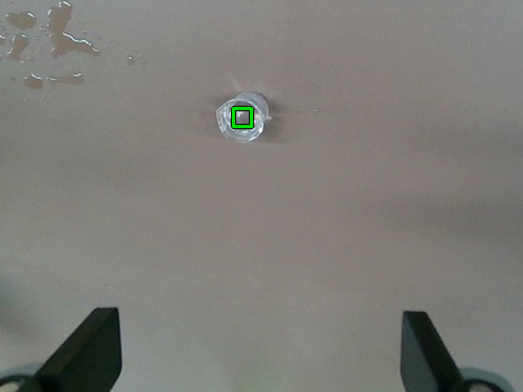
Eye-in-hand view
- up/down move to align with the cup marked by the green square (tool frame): Up 45 millimetres
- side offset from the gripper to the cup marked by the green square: Left 48 millimetres
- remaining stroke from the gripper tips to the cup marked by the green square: 406 millimetres
